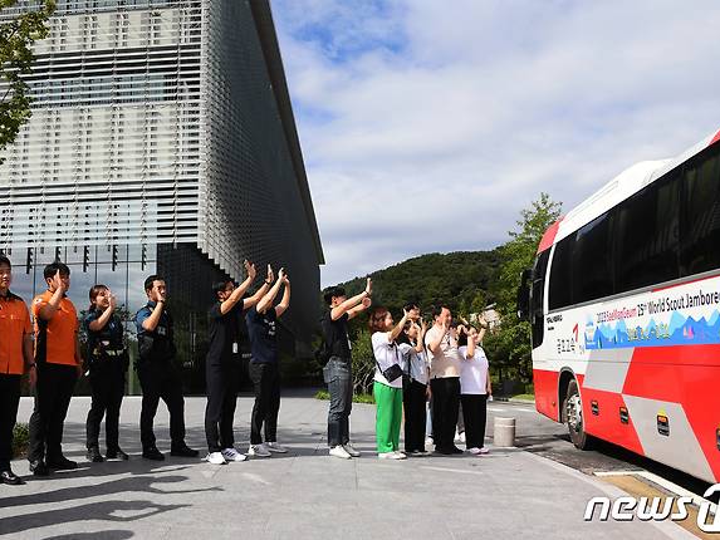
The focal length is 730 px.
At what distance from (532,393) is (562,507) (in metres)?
29.0

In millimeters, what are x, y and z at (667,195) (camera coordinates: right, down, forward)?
(2885, -701, 6894)

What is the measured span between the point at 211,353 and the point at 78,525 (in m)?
2.79

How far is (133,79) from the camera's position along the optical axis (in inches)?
1030

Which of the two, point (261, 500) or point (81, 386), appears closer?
point (261, 500)

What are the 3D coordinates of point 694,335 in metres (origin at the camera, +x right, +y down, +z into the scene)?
(2.76, 0.55, 6.08)

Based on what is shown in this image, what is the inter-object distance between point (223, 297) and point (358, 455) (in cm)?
239

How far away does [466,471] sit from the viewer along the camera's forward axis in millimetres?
7344

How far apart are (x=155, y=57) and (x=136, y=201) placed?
541 centimetres

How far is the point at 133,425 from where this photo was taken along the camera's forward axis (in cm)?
1280

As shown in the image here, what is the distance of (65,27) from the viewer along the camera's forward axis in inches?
1042

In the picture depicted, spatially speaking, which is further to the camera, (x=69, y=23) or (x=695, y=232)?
(x=69, y=23)

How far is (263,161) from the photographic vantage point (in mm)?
36427

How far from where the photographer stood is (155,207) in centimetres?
2503

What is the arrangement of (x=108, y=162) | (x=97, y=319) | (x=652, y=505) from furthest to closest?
1. (x=108, y=162)
2. (x=97, y=319)
3. (x=652, y=505)

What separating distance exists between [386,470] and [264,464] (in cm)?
125

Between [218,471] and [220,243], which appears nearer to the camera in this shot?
[218,471]

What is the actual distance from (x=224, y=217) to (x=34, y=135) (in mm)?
7366

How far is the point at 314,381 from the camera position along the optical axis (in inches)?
2246

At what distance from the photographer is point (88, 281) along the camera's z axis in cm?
2641

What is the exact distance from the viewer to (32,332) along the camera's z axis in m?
6.48

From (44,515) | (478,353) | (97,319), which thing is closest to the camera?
(44,515)

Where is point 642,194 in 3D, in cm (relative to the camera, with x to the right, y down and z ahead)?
(290, -78, 754)
